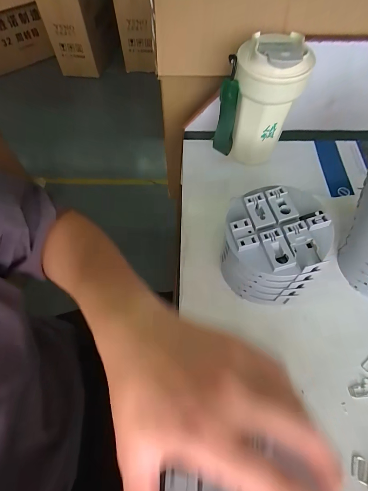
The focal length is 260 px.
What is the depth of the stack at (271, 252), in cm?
28.7
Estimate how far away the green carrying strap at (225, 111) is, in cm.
34.7
